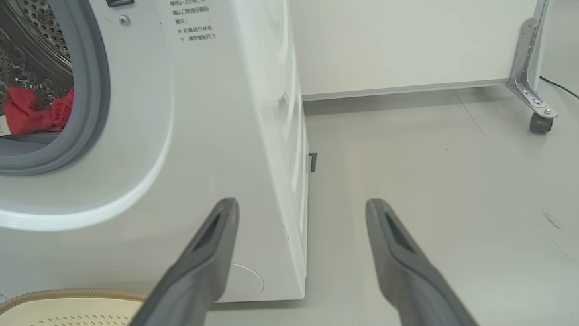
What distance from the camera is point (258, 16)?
32.7cm

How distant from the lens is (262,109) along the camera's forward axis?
304 millimetres

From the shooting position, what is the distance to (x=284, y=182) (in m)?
0.370

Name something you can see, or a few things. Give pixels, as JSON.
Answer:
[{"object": "castor", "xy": [538, 122]}]

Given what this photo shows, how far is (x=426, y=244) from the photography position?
53.8 centimetres
